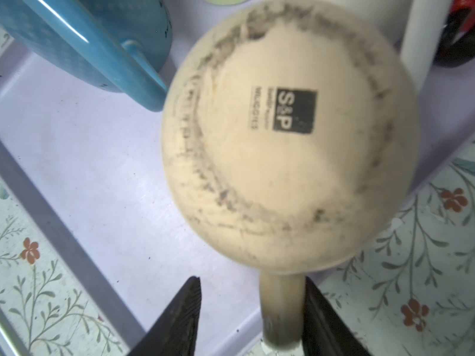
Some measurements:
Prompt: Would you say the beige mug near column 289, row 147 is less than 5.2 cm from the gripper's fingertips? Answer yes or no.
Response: No.

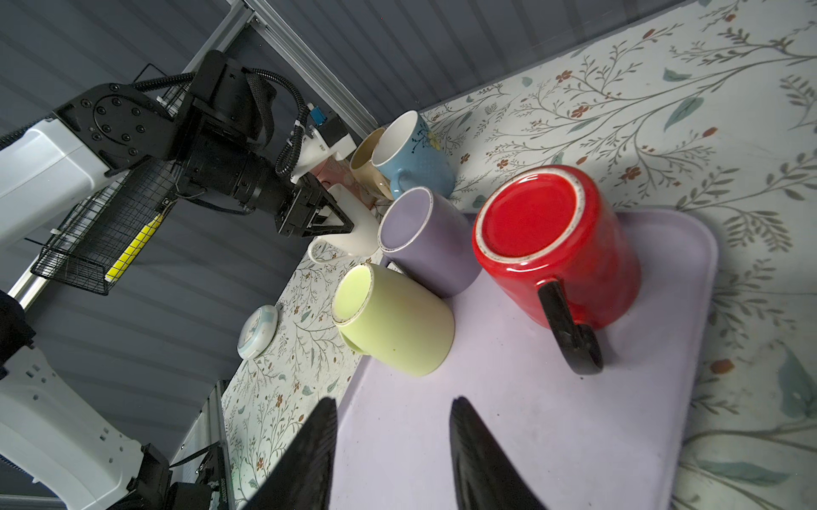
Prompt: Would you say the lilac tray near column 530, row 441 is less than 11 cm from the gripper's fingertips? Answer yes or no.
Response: No.

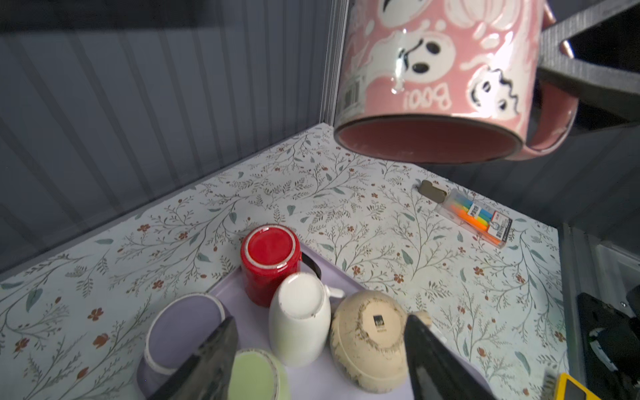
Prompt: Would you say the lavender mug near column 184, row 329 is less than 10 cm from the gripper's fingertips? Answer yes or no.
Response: No.

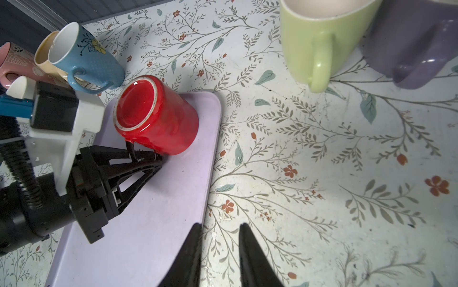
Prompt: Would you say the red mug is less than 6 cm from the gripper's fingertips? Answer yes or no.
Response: No.

